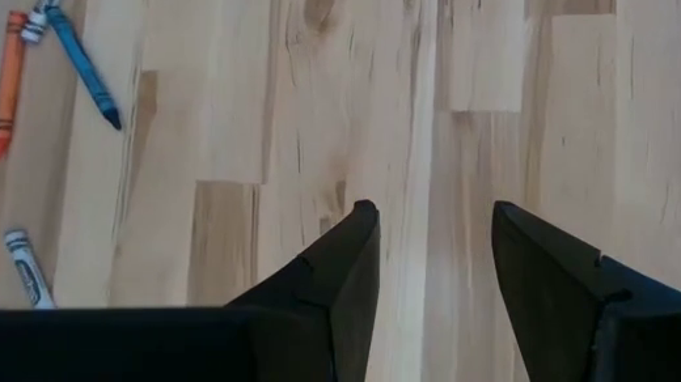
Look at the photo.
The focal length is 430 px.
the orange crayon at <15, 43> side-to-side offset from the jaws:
0.254m to the left
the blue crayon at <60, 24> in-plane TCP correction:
0.222m to the left, 0.035m up
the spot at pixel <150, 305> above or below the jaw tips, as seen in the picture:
Below
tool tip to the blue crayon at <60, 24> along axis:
0.172m
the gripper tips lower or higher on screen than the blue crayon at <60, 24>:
Lower
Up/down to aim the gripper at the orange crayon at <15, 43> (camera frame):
Up
